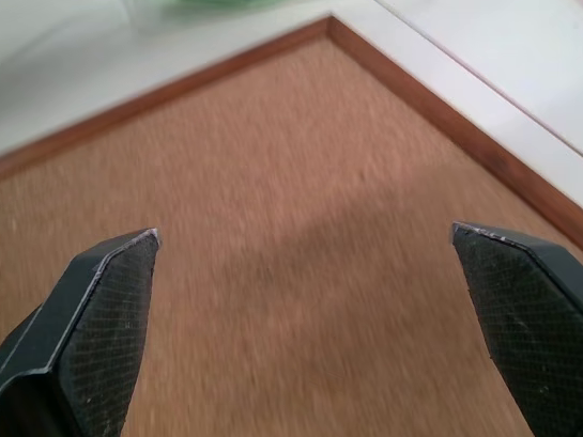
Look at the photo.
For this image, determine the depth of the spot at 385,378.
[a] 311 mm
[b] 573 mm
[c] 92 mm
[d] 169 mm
d
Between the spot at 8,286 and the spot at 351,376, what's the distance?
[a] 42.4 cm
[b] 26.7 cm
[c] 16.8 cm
c
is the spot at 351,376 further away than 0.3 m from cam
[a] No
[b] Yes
a
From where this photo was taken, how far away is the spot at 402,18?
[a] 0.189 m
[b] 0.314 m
b
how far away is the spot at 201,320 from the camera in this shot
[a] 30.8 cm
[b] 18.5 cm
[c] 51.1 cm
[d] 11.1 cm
b
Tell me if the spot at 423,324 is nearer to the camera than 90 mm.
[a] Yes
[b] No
b
